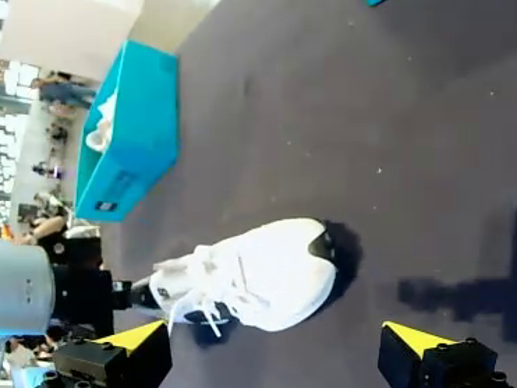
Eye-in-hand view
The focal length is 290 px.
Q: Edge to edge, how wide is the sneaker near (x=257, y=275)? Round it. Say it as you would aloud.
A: Nine centimetres
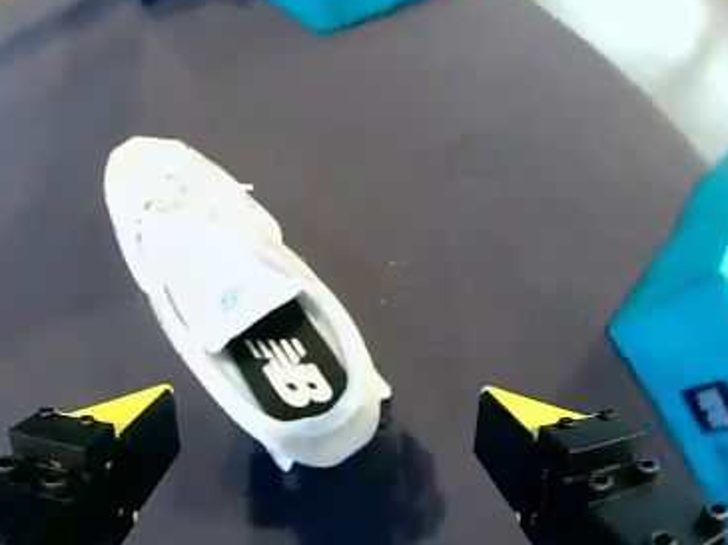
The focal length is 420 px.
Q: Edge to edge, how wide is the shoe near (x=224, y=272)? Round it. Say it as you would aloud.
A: Nine centimetres
